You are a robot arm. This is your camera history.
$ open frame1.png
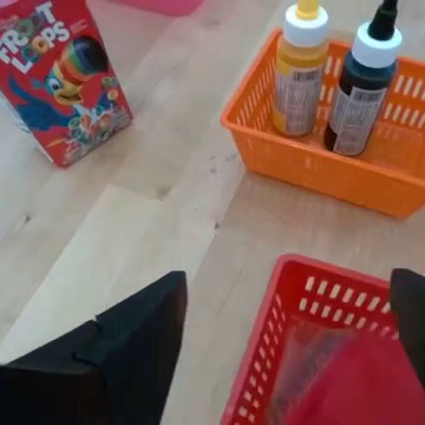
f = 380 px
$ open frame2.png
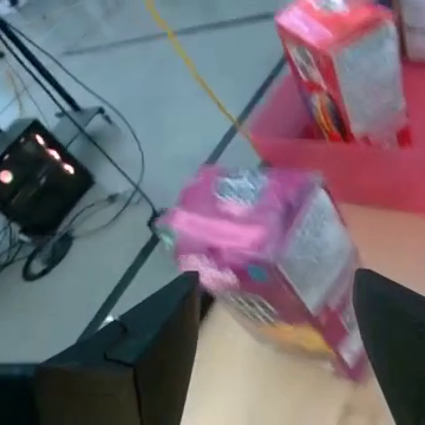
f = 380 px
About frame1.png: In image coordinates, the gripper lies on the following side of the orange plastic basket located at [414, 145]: left.
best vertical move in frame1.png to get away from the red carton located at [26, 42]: down
